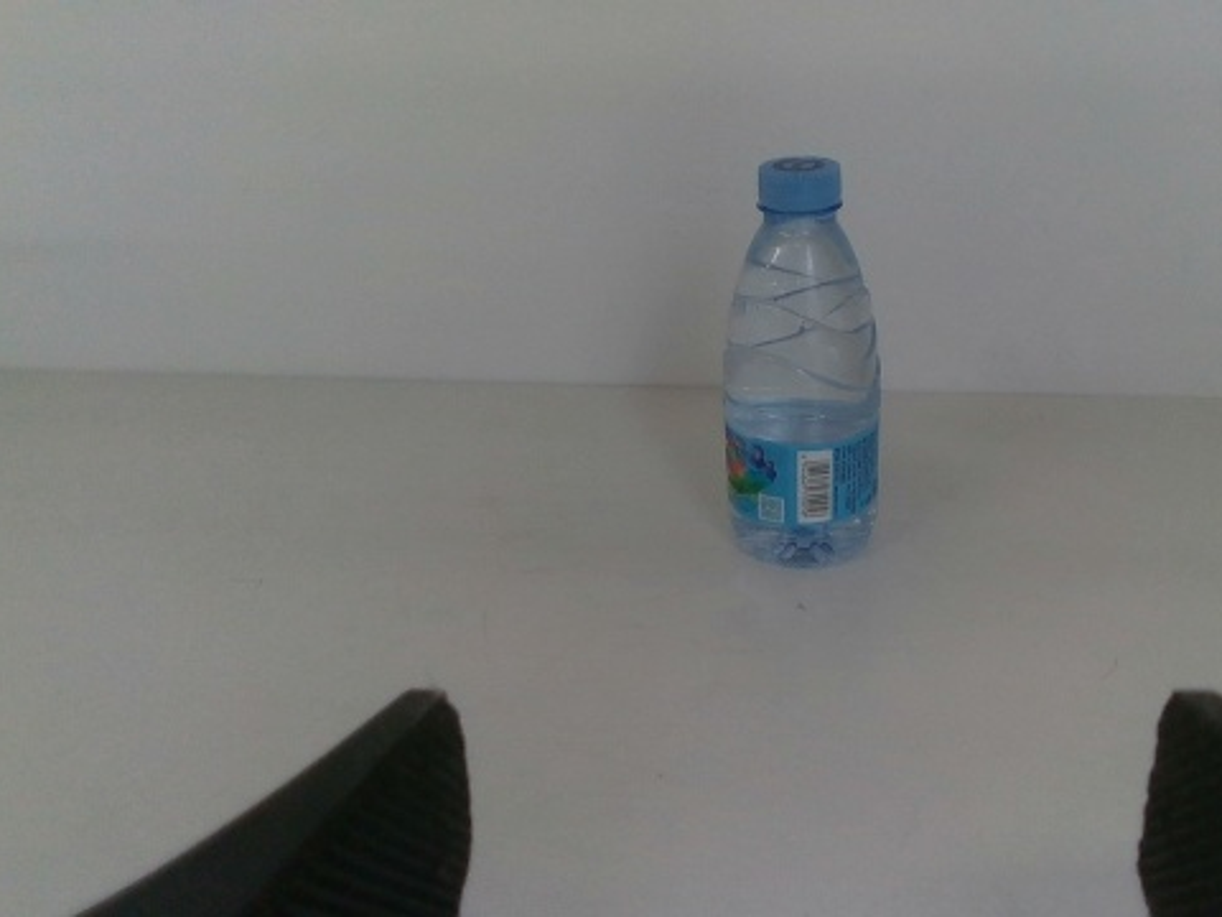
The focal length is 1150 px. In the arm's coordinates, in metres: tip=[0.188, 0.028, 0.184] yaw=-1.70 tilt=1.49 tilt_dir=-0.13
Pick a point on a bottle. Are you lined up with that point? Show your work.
Bottle: pixel (798, 355)
Where the gripper would land if it went straight down: below the image
Error right in the image ≈ 0.010 m
Error up in the image ≈ 0.333 m
Image right, in the arm's axes = (cos(yaw), sin(yaw)) = (cos(-1.70), sin(-1.70)) = (-0.129, -0.992)
Image up, in the arm's axes = (-sin(yaw), cos(yaw)) = (0.992, -0.129)
Move = error right × image right + error up × image up = 0.010 × (-0.129, -0.992) + 0.333 × (0.992, -0.129) = (0.329, -0.053) m
Goal = tip + move = (0.188, 0.028) + (0.329, -0.053) = (0.517, -0.025) m
Distance to move = √(0.329² + (-0.053)²) = 0.333 m
Lined up (within 0.02 m)? 0.333 ≥ 0.02, so no
